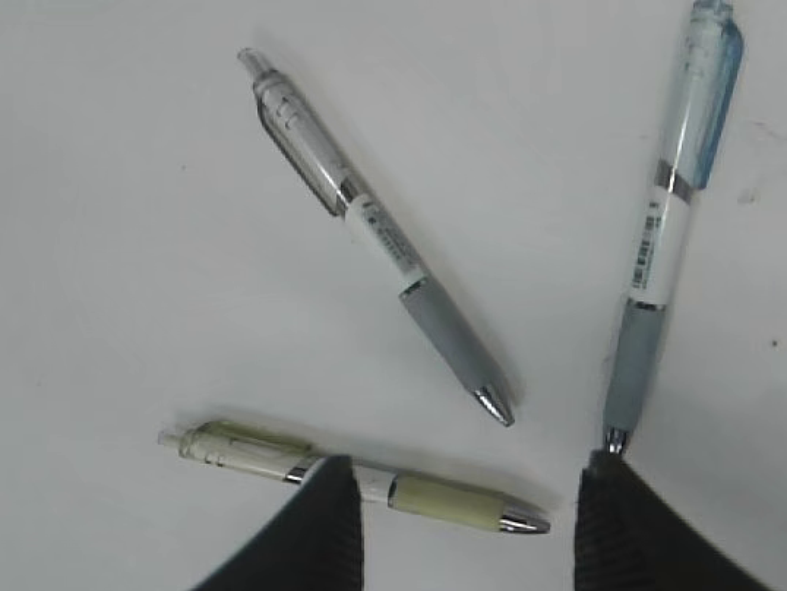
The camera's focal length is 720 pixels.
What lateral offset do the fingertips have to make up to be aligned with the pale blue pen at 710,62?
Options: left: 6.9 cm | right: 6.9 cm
right: 6.9 cm
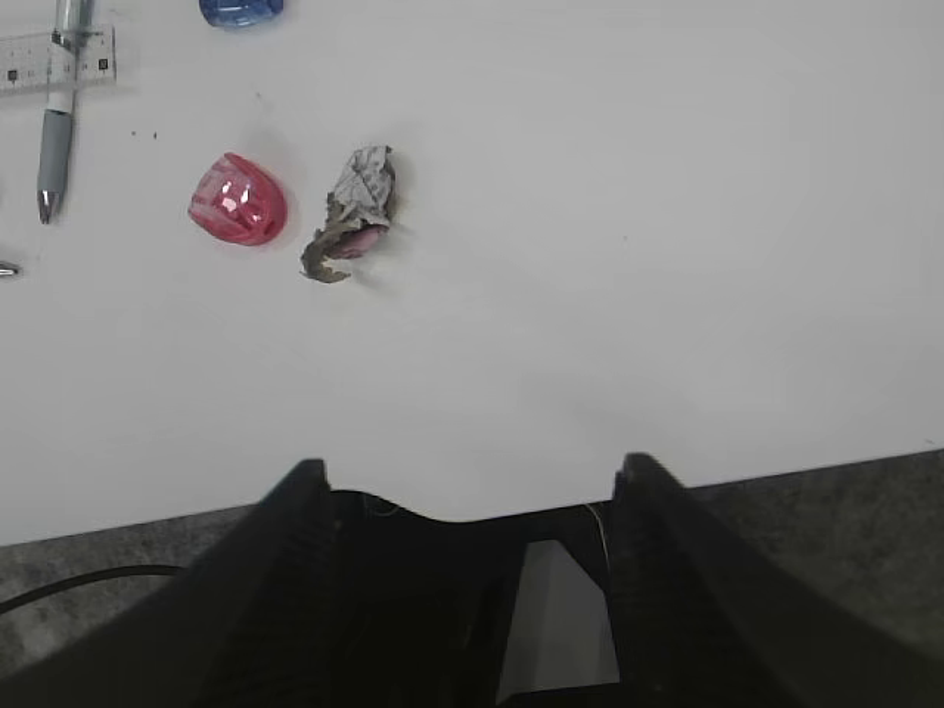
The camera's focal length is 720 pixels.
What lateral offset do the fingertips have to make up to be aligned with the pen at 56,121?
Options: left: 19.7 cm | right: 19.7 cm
left: 19.7 cm
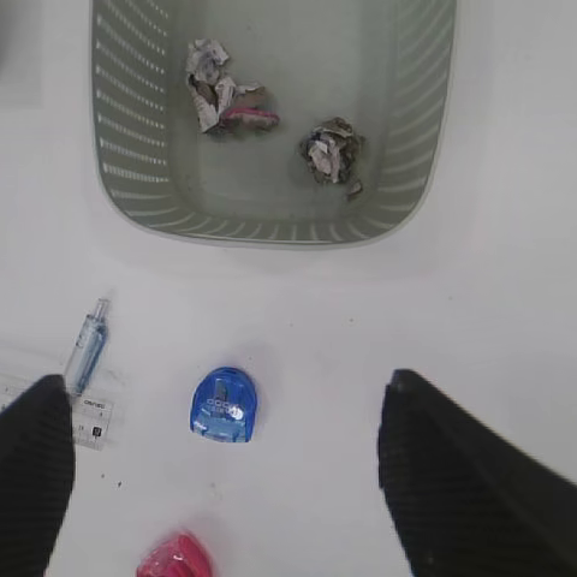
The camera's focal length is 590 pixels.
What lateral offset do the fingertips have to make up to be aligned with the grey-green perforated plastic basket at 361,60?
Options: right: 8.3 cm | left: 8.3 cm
right: 8.3 cm
